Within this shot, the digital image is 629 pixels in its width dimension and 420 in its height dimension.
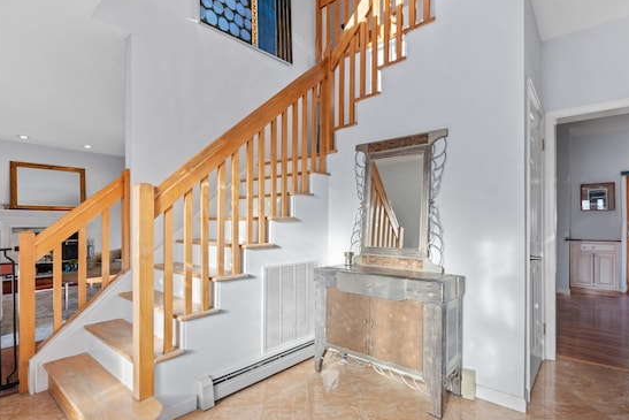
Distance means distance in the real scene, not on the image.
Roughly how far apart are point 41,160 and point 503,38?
7.79 m

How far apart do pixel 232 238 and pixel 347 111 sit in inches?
66.5

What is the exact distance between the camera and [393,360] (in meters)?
2.14

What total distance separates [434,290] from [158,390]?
1.69 m

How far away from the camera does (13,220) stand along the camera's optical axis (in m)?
6.10

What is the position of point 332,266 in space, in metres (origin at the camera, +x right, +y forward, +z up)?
(0.15, 2.70, -0.46)

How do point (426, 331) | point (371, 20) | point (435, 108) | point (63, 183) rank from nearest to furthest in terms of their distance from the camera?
point (426, 331), point (435, 108), point (371, 20), point (63, 183)

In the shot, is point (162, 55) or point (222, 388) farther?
point (162, 55)

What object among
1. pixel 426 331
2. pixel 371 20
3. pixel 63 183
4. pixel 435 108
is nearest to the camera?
pixel 426 331

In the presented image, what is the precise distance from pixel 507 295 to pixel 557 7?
6.80 ft

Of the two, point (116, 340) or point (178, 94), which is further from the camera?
point (178, 94)

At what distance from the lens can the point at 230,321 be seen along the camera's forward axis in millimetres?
2224

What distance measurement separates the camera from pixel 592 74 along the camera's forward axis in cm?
257

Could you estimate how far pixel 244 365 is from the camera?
2.31 metres

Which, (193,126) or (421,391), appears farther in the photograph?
(193,126)

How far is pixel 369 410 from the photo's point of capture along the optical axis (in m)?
2.04

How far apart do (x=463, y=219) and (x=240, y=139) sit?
1634 mm

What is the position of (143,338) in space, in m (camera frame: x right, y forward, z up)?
(-0.91, 1.78, -0.68)

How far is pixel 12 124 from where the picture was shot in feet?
17.5

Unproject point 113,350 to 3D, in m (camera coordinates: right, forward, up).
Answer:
(-1.23, 2.06, -0.86)

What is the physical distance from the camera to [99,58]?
3.20m

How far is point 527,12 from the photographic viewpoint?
2.16 meters

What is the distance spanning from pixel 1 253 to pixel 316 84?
632 cm
